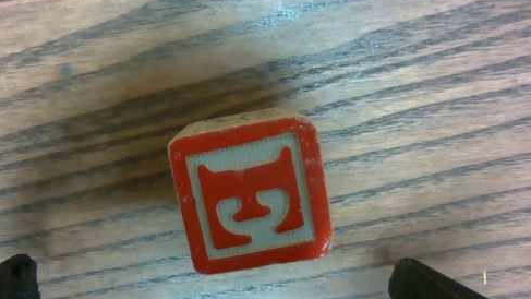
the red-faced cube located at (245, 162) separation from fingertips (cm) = 4.0
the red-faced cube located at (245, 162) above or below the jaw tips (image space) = above
